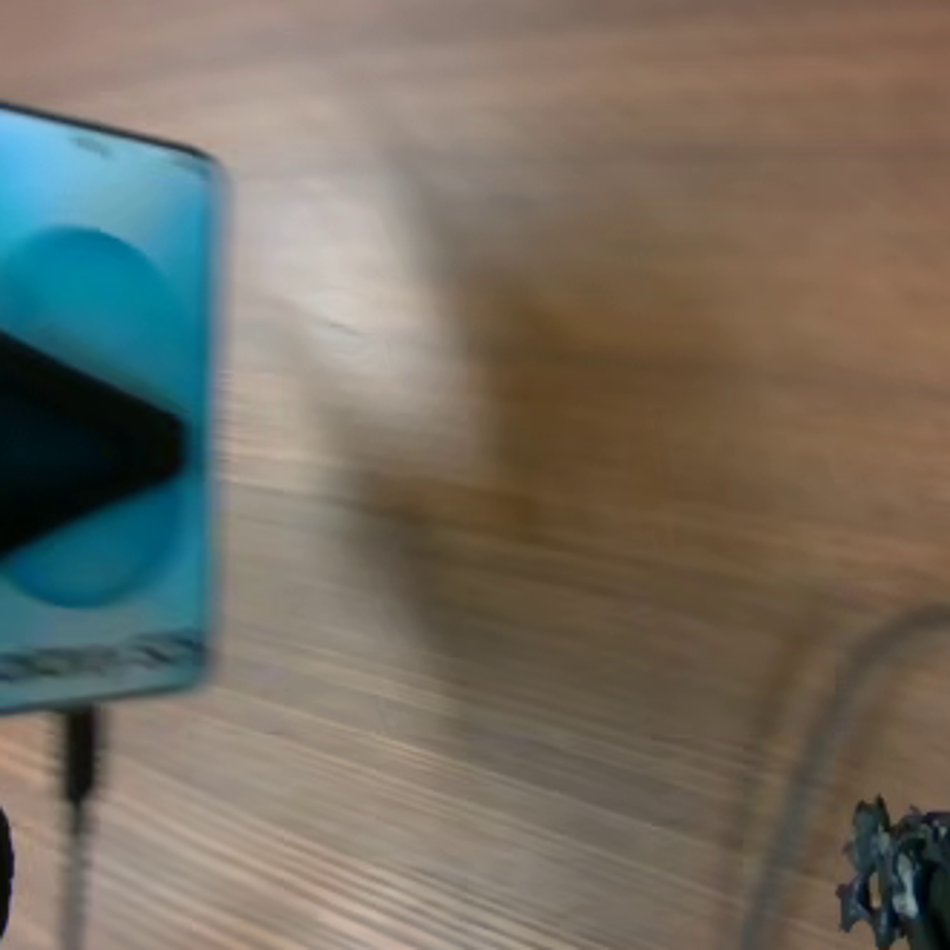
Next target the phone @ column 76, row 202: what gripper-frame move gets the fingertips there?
8.3 centimeters left; 4.9 centimeters up; 13.7 centimeters forward
